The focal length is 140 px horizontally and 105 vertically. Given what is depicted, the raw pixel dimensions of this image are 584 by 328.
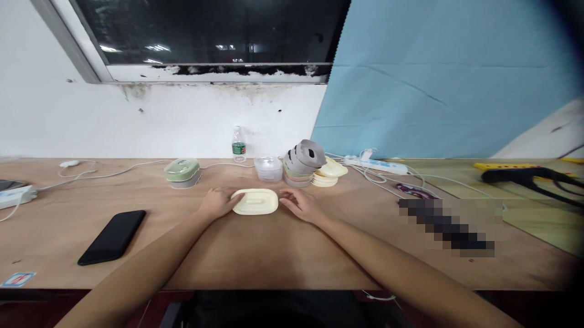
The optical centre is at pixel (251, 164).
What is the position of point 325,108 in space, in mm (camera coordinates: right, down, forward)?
(298, -300, 585)

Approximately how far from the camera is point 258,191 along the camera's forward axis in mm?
421

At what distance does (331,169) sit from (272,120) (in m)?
0.36

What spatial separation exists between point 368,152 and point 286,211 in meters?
0.56

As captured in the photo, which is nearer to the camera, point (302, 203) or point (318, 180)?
point (302, 203)

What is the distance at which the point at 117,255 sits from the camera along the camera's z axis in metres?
0.31

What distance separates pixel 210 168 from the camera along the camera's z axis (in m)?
0.66

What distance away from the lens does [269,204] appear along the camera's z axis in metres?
0.41

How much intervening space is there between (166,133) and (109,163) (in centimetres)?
36.8

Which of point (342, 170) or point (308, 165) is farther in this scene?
point (342, 170)

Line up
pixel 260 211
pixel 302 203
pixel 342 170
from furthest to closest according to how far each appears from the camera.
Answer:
1. pixel 342 170
2. pixel 260 211
3. pixel 302 203

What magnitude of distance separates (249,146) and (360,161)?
531 millimetres

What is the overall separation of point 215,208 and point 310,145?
1.274 ft

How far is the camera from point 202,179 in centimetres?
58.5

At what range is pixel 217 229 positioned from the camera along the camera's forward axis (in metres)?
0.36

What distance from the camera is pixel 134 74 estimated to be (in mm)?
538

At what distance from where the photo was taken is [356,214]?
0.42m

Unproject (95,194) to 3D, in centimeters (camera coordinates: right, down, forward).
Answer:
(-57.7, 14.5, 53.3)

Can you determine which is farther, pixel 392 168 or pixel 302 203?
pixel 392 168

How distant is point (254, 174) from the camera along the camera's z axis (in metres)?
0.62

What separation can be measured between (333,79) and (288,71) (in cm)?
16.4

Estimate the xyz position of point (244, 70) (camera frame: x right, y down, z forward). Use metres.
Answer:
(-0.028, -0.454, 0.529)

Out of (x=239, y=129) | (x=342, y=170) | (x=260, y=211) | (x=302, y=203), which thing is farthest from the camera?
(x=239, y=129)
